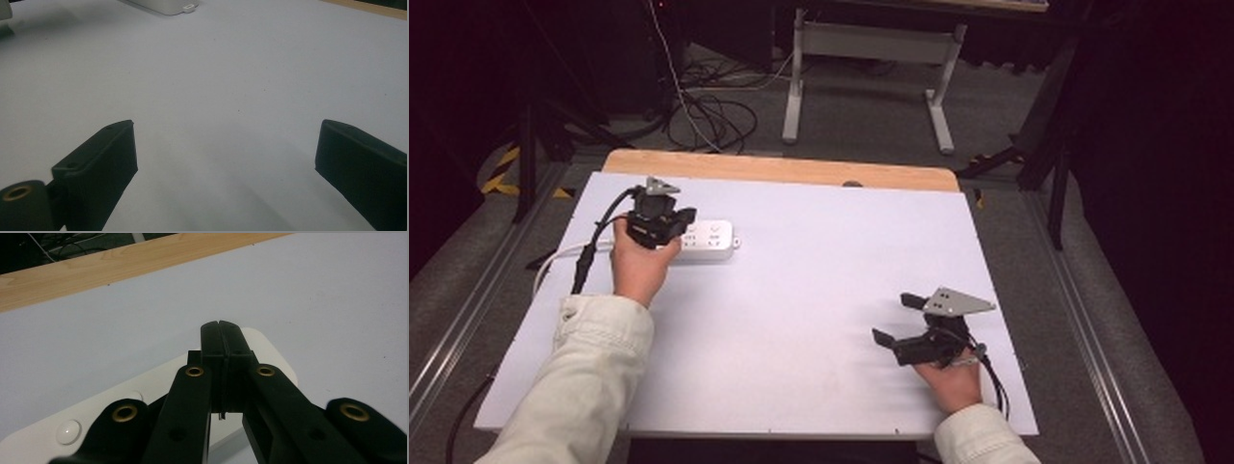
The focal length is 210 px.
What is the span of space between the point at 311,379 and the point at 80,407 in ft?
0.62

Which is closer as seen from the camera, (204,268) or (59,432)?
(59,432)

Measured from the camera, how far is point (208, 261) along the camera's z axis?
0.899 ft

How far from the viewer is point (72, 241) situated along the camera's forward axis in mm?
1400

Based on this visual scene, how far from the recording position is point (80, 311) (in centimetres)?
22.5

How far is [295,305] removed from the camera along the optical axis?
238 mm

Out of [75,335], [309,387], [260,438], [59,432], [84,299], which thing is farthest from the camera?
[84,299]

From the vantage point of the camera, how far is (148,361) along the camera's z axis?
0.643 ft

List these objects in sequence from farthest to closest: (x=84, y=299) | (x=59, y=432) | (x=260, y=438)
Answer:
(x=84, y=299) → (x=59, y=432) → (x=260, y=438)

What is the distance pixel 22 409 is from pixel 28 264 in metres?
1.38

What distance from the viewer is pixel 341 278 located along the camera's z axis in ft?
0.87

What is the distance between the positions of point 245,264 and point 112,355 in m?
0.20

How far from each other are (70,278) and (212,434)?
279 millimetres

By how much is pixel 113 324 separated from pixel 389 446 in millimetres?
222

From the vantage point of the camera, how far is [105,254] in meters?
0.31

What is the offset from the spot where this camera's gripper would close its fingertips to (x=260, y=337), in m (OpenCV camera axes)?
(0.037, -0.011, 0.061)

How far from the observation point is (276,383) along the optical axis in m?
0.07

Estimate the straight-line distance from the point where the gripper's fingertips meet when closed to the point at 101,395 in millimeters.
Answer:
93

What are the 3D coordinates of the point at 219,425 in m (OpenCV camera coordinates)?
(0.010, 0.050, 0.136)

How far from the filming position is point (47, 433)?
0.13 meters

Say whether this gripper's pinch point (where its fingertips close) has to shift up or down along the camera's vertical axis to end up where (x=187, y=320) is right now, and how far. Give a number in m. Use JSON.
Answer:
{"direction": "up", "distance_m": 0.032}

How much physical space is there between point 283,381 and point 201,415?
0.105 feet

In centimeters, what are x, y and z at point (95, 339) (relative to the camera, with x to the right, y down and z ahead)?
(-10.8, -0.9, 20.7)

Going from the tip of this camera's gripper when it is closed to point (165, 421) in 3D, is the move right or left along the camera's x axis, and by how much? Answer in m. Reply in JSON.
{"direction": "left", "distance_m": 0.020}

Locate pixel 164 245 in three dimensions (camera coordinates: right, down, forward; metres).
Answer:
(-0.061, -0.159, 0.322)

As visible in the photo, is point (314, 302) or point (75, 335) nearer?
point (75, 335)

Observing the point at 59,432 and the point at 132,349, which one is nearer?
the point at 59,432
